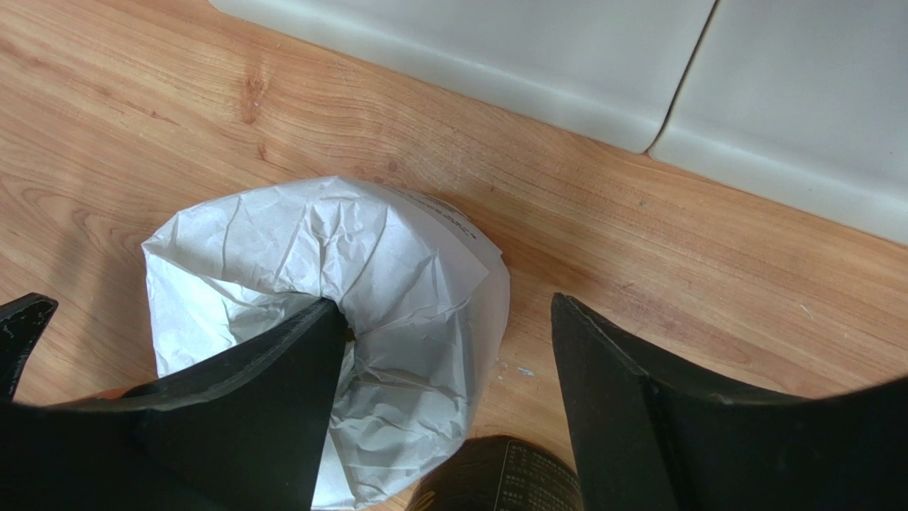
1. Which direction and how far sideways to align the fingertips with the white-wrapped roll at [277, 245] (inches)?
left: 1.9 inches
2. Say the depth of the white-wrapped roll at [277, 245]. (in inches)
5.1 inches
